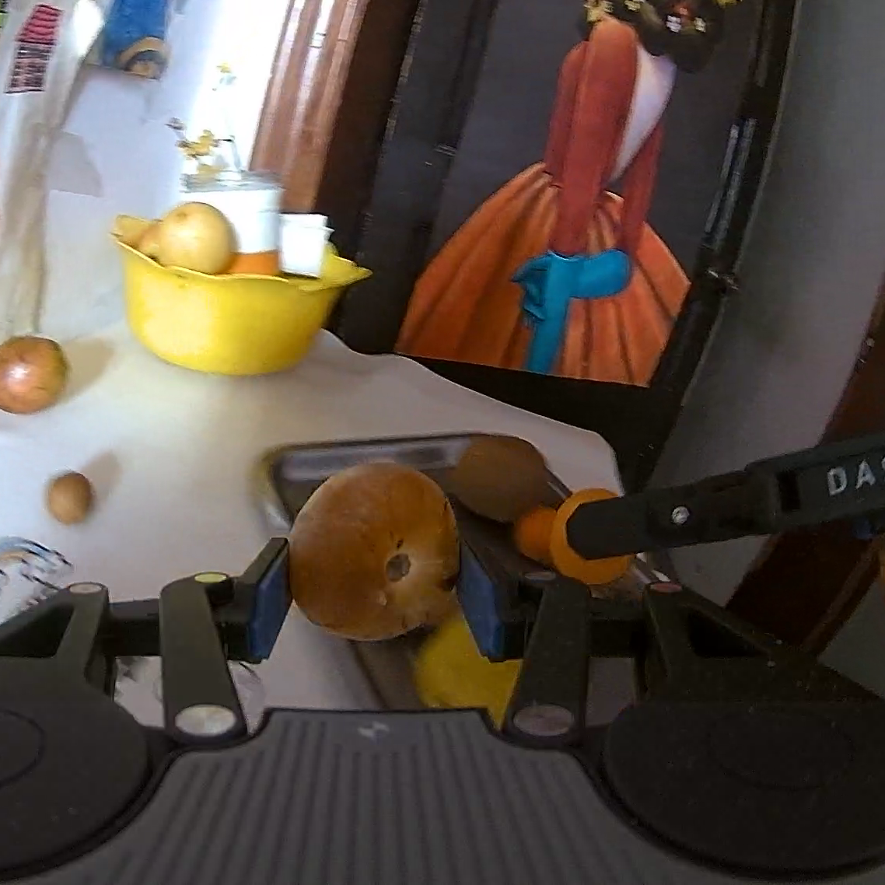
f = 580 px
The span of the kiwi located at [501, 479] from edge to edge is 2.3 inches.
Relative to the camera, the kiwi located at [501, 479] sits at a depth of 13.3 inches.
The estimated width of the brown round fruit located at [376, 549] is 1.6 inches.
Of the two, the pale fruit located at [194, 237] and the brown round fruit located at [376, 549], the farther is the pale fruit.
